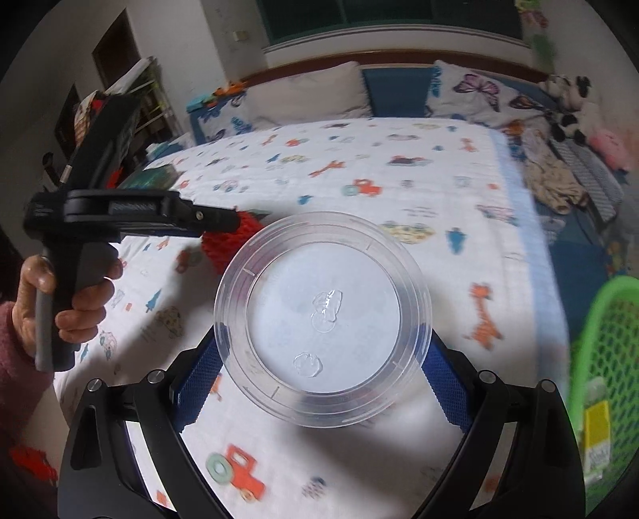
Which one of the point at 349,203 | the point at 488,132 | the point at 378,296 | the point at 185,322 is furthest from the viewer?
the point at 488,132

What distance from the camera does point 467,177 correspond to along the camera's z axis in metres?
0.245

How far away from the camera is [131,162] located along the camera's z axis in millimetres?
1166

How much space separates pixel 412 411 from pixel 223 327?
0.369 feet

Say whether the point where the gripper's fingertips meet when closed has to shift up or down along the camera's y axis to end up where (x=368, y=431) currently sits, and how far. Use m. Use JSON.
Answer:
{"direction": "down", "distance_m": 0.063}

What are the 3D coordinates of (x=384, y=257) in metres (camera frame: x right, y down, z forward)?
(0.027, 0.000, 0.101)

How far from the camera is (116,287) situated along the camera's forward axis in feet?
0.845

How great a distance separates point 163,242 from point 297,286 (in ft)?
0.950

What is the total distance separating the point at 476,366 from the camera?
121 mm

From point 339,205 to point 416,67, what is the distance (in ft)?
3.545

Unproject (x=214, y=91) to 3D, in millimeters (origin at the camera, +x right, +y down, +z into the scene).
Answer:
(-710, -1105, 1253)

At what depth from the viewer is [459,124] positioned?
1.173 ft

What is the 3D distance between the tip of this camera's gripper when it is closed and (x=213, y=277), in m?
0.142

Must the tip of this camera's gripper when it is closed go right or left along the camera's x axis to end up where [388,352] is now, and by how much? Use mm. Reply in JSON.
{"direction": "right", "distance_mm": 25}

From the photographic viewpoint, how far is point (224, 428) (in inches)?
4.96

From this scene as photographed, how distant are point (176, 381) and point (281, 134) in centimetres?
50.4

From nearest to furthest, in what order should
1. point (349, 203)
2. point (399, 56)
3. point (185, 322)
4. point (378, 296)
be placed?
1. point (378, 296)
2. point (185, 322)
3. point (349, 203)
4. point (399, 56)

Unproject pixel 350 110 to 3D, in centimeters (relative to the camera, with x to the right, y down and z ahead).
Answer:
(12.7, -64.3, 93.5)

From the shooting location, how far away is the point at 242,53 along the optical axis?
1.241m

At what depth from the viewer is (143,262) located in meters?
0.276

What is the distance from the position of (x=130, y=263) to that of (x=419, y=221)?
384 millimetres

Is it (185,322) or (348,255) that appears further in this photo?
(185,322)

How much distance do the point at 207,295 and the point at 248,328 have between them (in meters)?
0.133

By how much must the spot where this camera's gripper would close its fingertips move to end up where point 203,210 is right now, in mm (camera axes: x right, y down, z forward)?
(-81, -69, 24)

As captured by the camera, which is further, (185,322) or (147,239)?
(147,239)

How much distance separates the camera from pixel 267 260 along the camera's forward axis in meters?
0.106

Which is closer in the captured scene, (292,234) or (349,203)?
(292,234)
